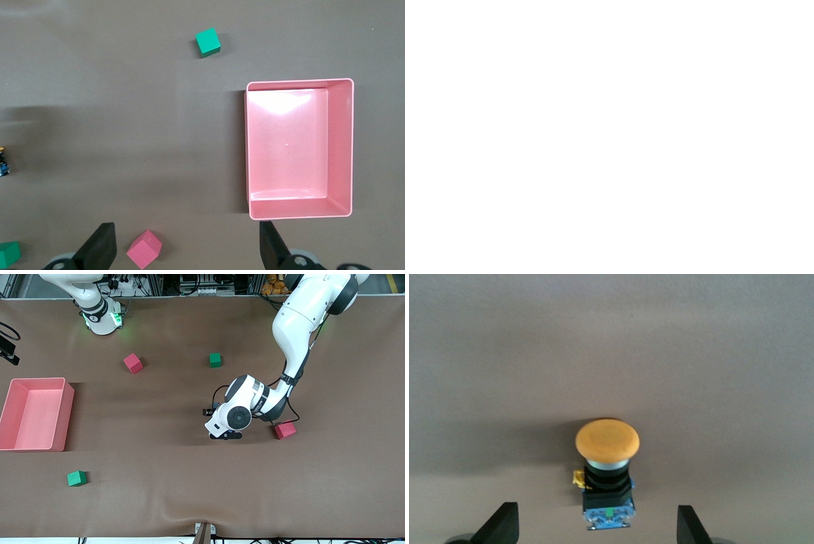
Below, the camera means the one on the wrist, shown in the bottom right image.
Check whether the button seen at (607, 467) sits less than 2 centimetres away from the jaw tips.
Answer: No
